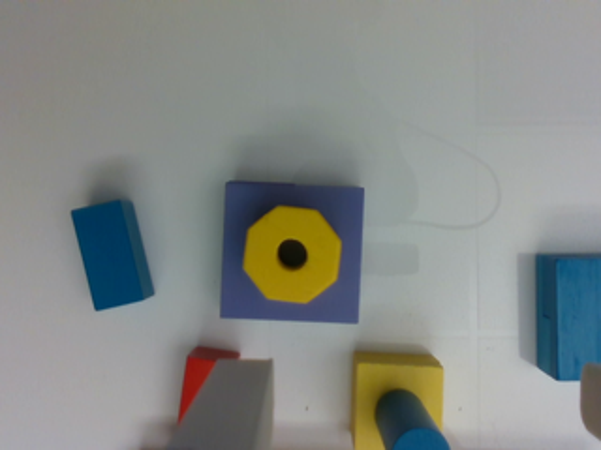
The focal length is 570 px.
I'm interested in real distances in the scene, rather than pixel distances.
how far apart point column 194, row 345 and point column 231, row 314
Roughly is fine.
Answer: About 5 cm
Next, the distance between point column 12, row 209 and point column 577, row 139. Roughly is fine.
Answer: About 35 cm
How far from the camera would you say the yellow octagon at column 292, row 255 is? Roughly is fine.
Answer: About 32 cm
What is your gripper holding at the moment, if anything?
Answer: Your gripper appears open and isn't holding anything.
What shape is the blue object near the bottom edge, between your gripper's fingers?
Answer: A cylinder
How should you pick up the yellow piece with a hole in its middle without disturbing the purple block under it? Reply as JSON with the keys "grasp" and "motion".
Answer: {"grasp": "close gently on two opposite outer sides of the yellow piece, keeping the fingertips above the purple block", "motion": "lift slowly straight up before moving sideways"}
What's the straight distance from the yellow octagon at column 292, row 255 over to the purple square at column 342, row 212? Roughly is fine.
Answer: About 4 cm
